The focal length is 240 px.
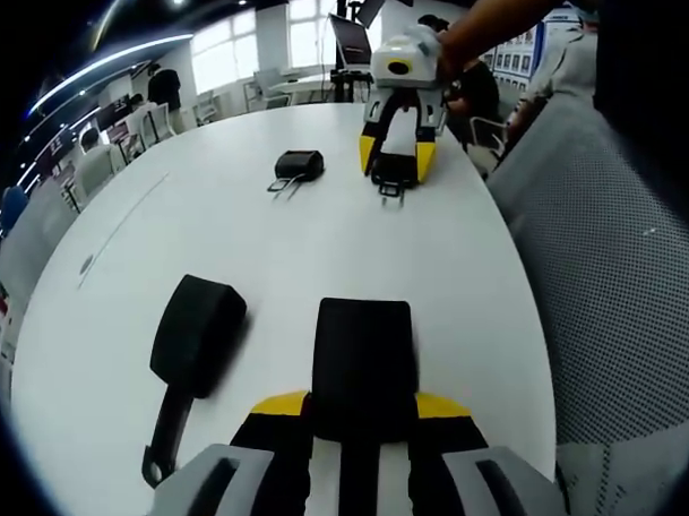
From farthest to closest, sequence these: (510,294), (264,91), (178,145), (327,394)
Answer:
(264,91) → (178,145) → (510,294) → (327,394)

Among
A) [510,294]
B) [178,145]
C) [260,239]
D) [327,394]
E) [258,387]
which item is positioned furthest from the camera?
[178,145]

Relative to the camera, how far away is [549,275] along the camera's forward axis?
6.41 inches

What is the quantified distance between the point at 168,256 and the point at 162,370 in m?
0.14

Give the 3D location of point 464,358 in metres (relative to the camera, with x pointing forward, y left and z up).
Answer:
(0.125, -0.074, -0.060)

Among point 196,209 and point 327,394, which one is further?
point 196,209

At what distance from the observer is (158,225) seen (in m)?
0.25

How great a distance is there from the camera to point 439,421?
0.07 metres

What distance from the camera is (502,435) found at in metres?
0.09

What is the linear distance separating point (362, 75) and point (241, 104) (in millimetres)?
4161

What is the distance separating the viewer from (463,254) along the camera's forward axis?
0.18 metres

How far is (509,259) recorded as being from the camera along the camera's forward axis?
0.581 ft

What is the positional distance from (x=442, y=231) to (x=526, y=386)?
0.15m

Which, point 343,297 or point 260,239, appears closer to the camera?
point 343,297

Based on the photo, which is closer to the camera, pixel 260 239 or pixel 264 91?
pixel 260 239

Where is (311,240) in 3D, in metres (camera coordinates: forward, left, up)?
(0.201, 0.028, 0.015)

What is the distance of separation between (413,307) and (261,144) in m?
0.40

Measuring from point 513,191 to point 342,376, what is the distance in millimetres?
293

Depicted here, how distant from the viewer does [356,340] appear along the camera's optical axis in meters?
0.11

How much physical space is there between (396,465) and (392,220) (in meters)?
0.19

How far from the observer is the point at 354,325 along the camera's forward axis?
0.372 ft

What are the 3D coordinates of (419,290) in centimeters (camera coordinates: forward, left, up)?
(16.1, -5.2, -2.2)

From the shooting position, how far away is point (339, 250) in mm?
191
